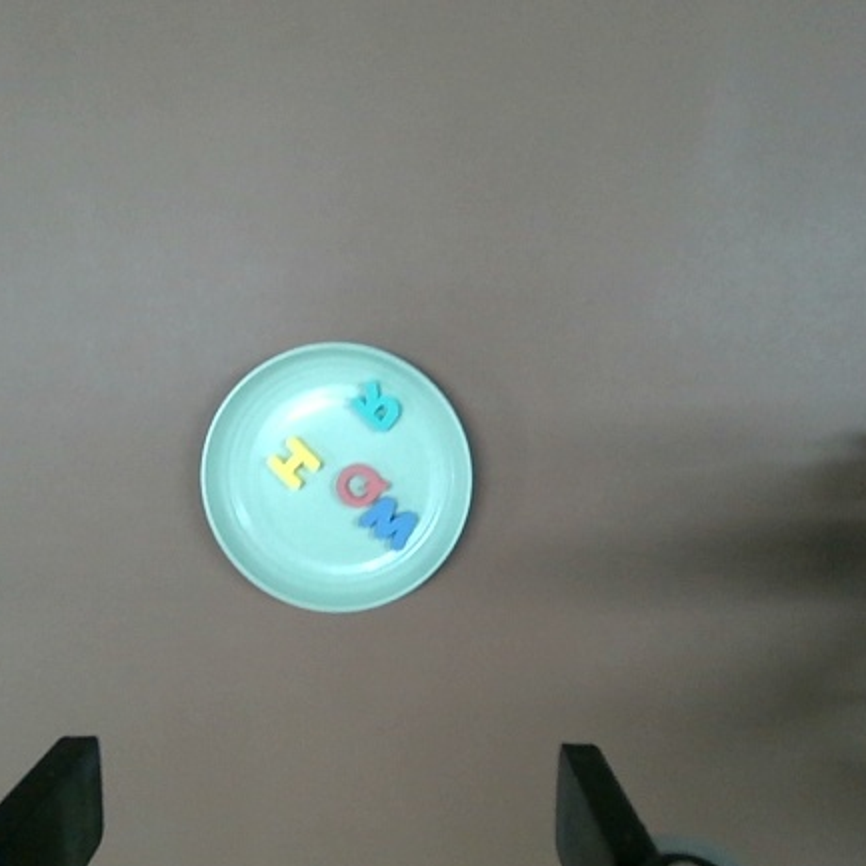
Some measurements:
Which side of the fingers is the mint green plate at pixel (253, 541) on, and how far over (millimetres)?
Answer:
left by 88 millimetres
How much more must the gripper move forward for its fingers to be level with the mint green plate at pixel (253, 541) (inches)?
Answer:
about 16.9 inches
